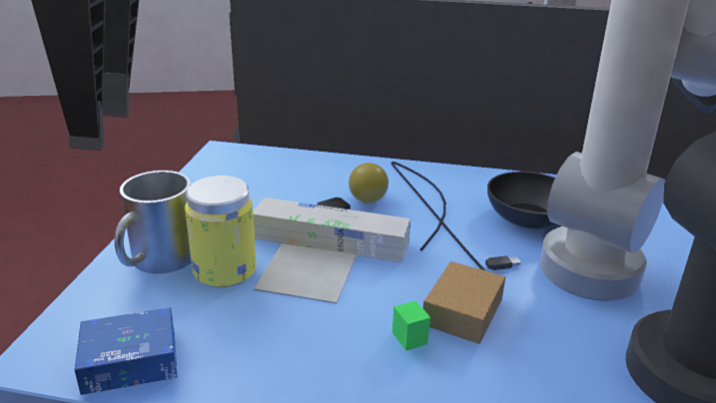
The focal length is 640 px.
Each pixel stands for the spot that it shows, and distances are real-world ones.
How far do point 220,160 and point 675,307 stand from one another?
683 millimetres

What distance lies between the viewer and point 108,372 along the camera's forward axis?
1.904 ft

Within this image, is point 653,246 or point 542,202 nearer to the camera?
point 653,246

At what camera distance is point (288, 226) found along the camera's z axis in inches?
31.38

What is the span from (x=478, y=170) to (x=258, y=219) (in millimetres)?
381

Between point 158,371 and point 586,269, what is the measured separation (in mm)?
461

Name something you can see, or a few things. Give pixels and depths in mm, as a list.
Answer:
- box (464, 301): 666 mm
- bowl (521, 197): 912 mm

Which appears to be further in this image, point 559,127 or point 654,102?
point 559,127

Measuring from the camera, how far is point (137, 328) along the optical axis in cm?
61.8

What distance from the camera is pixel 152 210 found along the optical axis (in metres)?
0.708

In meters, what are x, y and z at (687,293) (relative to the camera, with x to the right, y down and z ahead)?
(0.288, 0.081, 0.570)

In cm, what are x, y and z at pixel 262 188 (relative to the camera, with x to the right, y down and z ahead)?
(-14.1, -2.0, 94.0)

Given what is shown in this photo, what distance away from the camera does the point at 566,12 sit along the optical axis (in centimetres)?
104.1

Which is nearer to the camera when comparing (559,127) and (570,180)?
(570,180)

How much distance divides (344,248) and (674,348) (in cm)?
37.1

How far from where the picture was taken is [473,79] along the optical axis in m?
1.122

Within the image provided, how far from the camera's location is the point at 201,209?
679 millimetres

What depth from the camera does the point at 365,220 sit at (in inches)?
31.22
